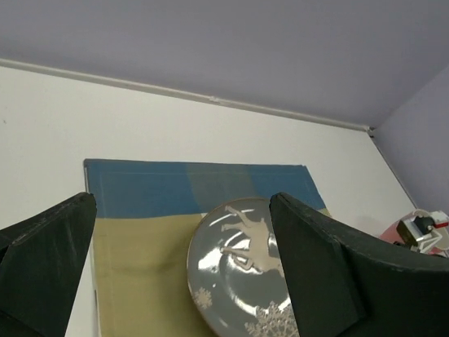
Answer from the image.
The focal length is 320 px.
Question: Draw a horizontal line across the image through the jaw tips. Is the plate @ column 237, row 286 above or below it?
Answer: below

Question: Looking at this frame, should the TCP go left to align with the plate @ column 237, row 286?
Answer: nope

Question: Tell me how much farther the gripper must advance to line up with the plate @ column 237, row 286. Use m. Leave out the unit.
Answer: 0.053

